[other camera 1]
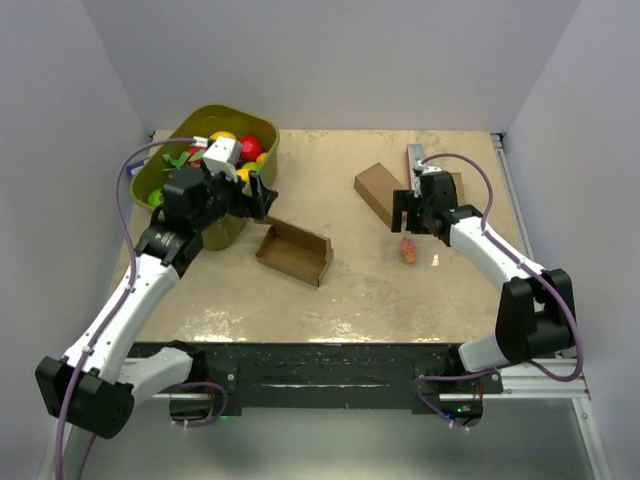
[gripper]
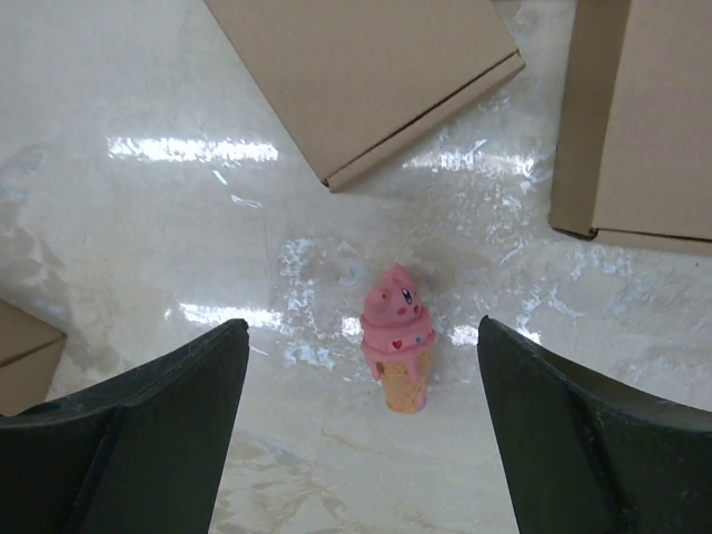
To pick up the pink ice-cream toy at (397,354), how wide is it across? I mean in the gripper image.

The pink ice-cream toy at (397,354) is roughly 3.6 centimetres across.

